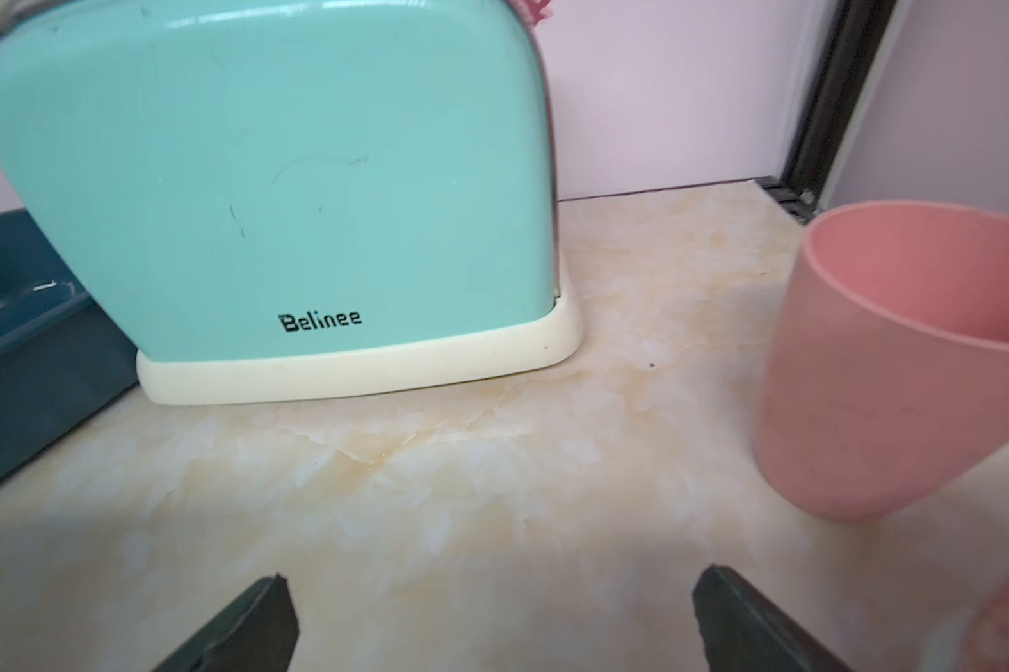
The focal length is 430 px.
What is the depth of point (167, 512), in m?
0.232
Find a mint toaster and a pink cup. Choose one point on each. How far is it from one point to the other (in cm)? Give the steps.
Mint toaster: at (269, 184), depth: about 19.7 cm
Pink cup: at (922, 356), depth: about 12.6 cm
Offset in the image plane: about 24.0 cm
Depth offset = 19.7 - 12.6 = 7.1 cm
Straight-line distance = sqrt(offset in the image plane^2 + depth offset^2) = sqrt(24.0^2 + 7.1^2) = 25.0 cm
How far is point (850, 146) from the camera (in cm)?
38.9
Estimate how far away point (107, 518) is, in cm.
23.3
